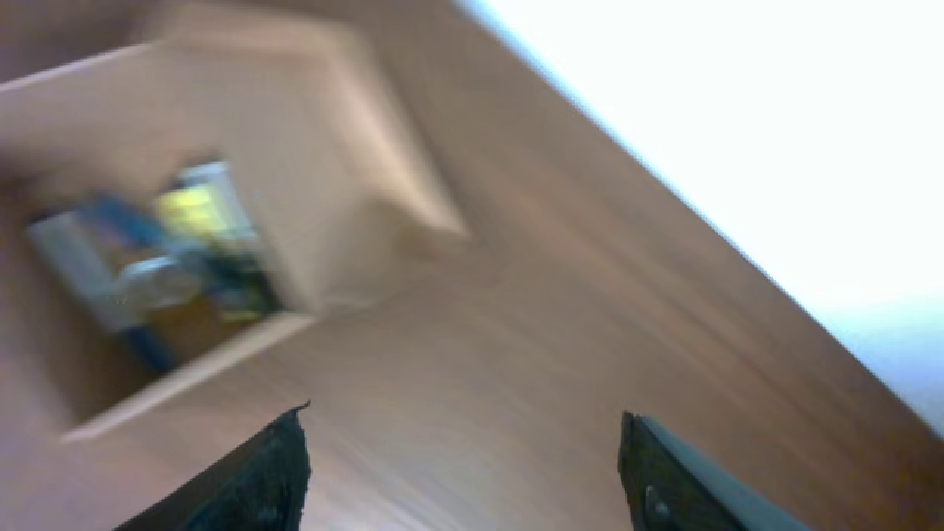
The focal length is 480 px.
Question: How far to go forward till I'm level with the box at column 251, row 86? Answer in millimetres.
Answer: Roughly 355 millimetres ahead of the tips.

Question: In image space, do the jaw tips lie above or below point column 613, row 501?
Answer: The jaw tips appear above point column 613, row 501 in the image.

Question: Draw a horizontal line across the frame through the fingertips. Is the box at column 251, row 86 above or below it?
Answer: In the frame, the box at column 251, row 86 is above the fingertips.

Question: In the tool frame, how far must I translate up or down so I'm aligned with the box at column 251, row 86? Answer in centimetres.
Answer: You'd move 4.1 centimetres up.

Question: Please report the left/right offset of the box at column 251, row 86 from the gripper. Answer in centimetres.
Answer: About 18.5 centimetres to the left.

